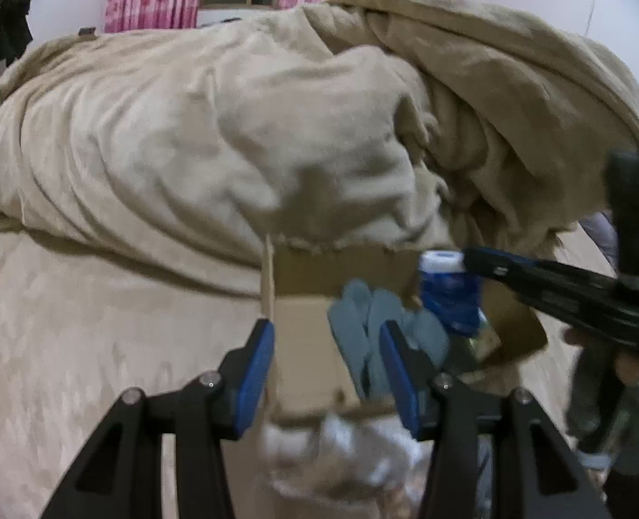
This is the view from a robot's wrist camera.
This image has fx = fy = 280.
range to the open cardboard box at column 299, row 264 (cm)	22.0
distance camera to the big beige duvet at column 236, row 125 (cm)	18.4
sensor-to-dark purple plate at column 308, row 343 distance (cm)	Not in view
